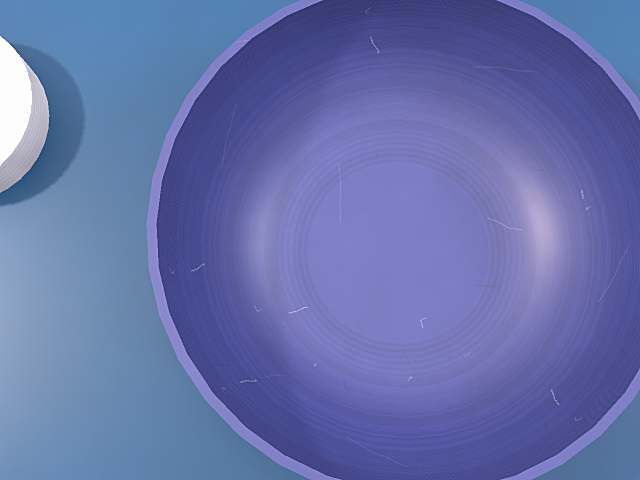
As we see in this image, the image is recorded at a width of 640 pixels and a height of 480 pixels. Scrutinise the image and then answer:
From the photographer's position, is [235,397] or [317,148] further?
[317,148]

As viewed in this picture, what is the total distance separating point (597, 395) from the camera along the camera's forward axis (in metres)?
0.245

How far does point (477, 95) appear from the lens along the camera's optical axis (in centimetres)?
28.7

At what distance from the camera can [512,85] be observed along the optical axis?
0.920 feet

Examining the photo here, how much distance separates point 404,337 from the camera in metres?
0.283

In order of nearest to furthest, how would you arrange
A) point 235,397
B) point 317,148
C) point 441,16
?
point 235,397 < point 441,16 < point 317,148

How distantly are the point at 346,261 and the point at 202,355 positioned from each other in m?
0.067

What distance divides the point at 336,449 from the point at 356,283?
0.203 ft

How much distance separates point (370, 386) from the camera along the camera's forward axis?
27.6cm

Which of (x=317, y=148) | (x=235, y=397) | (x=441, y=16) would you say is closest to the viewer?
(x=235, y=397)

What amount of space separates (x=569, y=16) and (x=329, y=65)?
0.332 feet

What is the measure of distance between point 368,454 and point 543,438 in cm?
5.4

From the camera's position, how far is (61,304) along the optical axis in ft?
0.948

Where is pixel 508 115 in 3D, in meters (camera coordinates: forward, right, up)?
(0.286, 0.067, 0.044)

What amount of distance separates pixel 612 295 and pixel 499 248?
0.142ft

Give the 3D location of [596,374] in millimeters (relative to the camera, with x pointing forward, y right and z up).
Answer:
(253, 87, -42)

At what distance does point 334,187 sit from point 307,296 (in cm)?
4.1

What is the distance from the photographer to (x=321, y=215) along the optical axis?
291 millimetres

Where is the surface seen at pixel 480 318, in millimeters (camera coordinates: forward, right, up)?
(284, 57, -28)

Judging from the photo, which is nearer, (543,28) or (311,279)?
(543,28)

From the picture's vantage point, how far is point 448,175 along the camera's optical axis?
0.294 metres

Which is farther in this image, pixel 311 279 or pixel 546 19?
pixel 311 279

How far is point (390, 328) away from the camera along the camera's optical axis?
28.4cm
